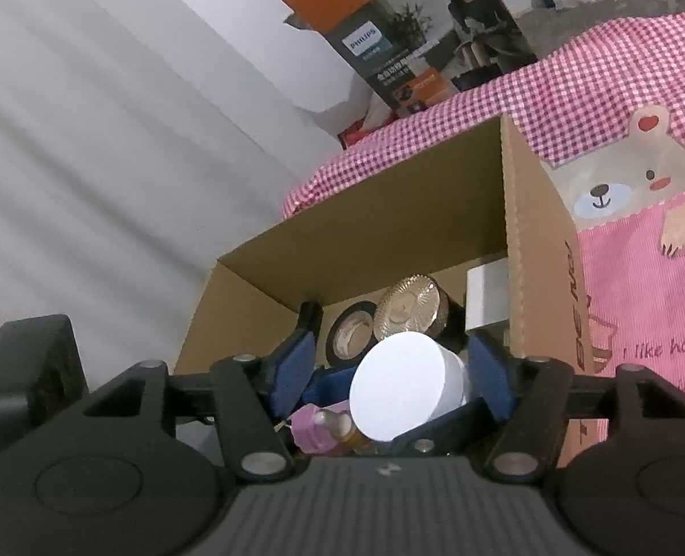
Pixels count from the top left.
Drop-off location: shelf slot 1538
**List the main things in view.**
Gripper, cardboard box, round items, tape roll, pink fabric, printed carton, pale curtain

**From this vantage point, how far off is the spot at (76, 59) (cm)? Roughly is fine. Say it as you would aloud.**
one hundred seven centimetres

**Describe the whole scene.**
An open cardboard box of assorted small items sits in front of a black gripper with blue pads on its fingers. Pink fabric with a checked section and a cartoon bear lies behind and to the right of the box. A pale curtain-like sheet hangs on the left, and a printed carton stands in the background.

**Which sits further from the lens, the spot at (180, 7) or the box seen at (383, 209)?**
the spot at (180, 7)

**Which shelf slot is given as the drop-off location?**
Slot 1538

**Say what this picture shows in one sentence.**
A black gripper reaches into an open cardboard box that holds a white round object and other small items.

**Along the viewing direction, how far away is the spot at (133, 96) (cm)? Roughly is fine. Say it as you would aloud.**
one hundred twenty-three centimetres

